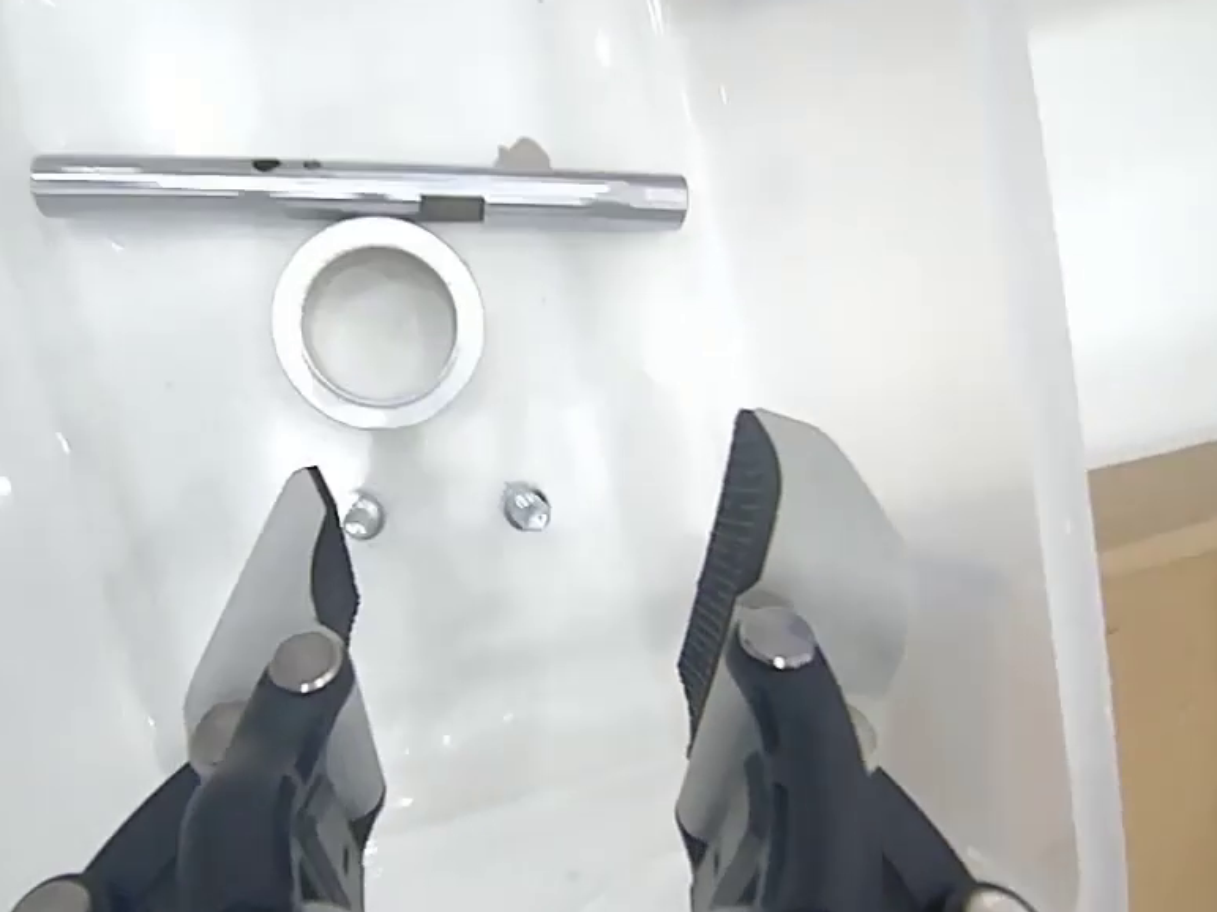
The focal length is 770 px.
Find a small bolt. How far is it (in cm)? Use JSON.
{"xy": [526, 504], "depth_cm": 20.8}
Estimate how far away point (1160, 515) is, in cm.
18.3
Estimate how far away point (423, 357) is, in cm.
19.9
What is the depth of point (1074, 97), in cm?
23.4
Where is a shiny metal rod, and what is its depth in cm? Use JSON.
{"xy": [288, 186], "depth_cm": 18.4}
